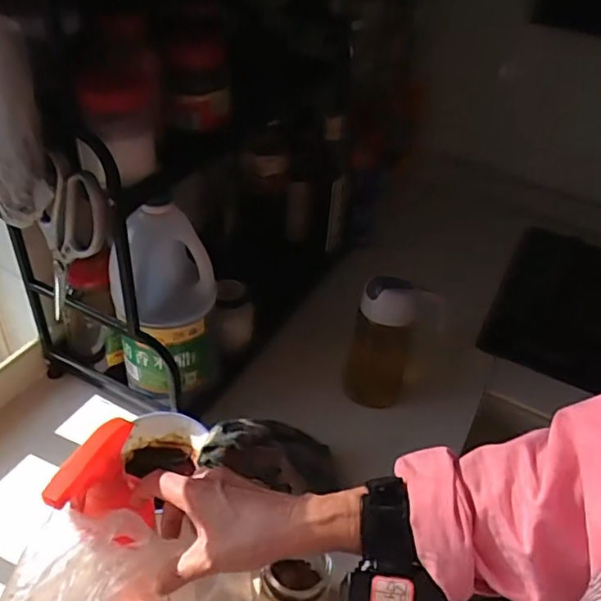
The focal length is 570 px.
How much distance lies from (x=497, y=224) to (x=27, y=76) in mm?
1073

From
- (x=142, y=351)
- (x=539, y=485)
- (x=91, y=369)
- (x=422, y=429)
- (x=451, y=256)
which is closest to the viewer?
(x=539, y=485)

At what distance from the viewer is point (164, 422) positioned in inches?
26.95

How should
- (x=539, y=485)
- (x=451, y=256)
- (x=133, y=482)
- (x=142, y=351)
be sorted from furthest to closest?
(x=451, y=256)
(x=142, y=351)
(x=133, y=482)
(x=539, y=485)

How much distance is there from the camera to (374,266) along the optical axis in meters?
1.174

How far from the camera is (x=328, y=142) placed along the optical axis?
3.049ft

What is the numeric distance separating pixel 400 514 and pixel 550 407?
1.837ft

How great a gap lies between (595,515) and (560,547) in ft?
0.112

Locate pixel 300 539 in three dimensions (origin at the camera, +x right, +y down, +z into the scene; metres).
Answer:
(0.000, 0.167, 0.397)

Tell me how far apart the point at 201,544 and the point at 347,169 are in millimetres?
713

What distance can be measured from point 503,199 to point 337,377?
24.46 inches

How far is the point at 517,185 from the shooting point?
117.9 centimetres

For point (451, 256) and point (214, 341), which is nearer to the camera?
point (214, 341)

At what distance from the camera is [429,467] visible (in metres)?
0.402

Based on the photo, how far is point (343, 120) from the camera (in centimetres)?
92.7

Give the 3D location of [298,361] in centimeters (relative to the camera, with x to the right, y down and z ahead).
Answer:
(-0.3, 9.0, 84.1)

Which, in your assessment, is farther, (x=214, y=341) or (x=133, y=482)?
(x=214, y=341)

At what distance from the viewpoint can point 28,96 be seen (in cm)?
48.0

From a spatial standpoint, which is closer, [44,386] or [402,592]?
[402,592]

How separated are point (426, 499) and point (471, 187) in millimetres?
949

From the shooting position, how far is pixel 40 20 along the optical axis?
46.1 cm

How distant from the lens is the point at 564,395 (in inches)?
34.76

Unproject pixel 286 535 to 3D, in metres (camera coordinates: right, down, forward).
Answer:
(-0.010, 0.163, 0.396)
